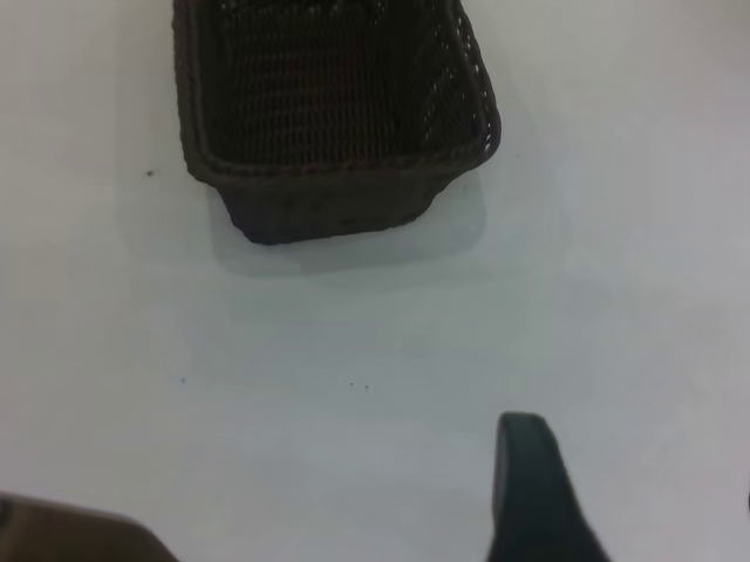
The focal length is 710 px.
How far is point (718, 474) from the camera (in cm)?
43.9
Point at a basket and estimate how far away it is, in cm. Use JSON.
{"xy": [332, 114], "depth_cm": 56.8}
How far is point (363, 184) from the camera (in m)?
0.417
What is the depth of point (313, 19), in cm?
62.4
